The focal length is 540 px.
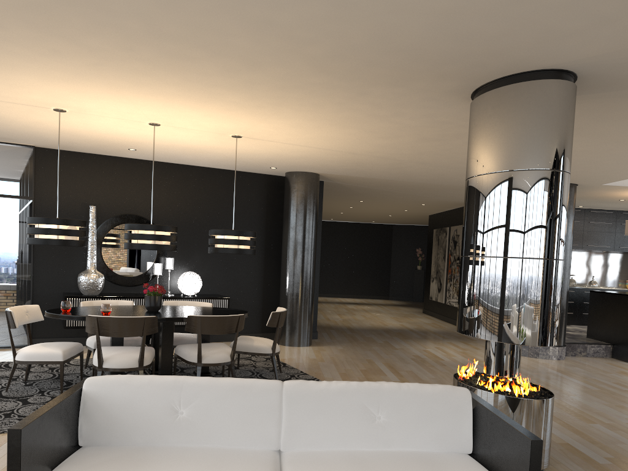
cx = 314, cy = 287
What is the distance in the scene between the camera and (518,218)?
3681mm

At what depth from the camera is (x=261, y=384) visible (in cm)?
268

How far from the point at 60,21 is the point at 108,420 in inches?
91.9

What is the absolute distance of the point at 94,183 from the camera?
7.67 meters

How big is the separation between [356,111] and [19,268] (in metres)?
5.20

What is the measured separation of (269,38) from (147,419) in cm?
231

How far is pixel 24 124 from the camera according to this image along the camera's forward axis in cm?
597

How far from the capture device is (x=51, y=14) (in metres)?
3.09

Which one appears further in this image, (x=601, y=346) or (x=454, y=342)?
(x=454, y=342)

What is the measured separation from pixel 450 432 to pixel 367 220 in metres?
15.9

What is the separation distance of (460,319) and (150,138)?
4.31m

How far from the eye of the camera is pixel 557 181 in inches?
142

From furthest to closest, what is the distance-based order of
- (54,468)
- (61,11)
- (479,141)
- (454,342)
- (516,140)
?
1. (454,342)
2. (479,141)
3. (516,140)
4. (61,11)
5. (54,468)

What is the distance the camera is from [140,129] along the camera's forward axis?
5.97 m

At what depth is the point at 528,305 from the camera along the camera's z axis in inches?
144

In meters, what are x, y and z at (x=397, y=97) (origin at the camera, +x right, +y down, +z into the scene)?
(0.67, -1.53, 4.34)

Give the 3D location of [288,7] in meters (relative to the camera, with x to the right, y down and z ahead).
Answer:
(-0.13, -1.48, 2.86)

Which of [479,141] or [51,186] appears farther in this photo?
[51,186]

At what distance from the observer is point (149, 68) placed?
3947mm

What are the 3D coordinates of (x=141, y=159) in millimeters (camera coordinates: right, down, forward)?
(-2528, -1878, 7928)

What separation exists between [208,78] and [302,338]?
5.10 metres

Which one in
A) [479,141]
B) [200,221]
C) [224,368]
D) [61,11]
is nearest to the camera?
[61,11]

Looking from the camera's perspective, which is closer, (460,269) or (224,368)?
(460,269)
